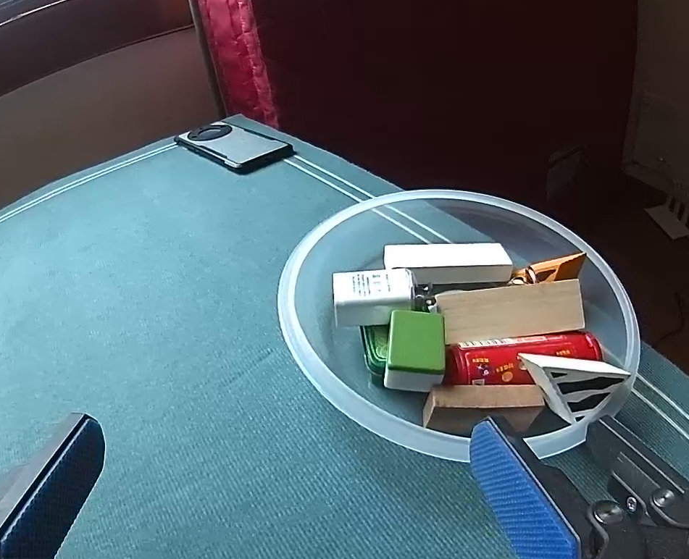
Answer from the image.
- Distance of pixel column 460, row 245 relative to pixel column 440, row 217? Report lengths in centimeters.
- Close to 5.3 centimetres.
- Distance of pixel column 247, row 155 relative to pixel column 474, row 21? Report lengths in centimeters.
- Close to 52.2 centimetres.
- Distance of pixel column 513, row 100 relative to pixel column 216, row 22? Report lengths in centimeters.
- Close to 62.9 centimetres.
- Please report the distance between the lens and pixel column 440, row 217. Report lengths in centimeters.
- 36.4 centimetres from the camera.
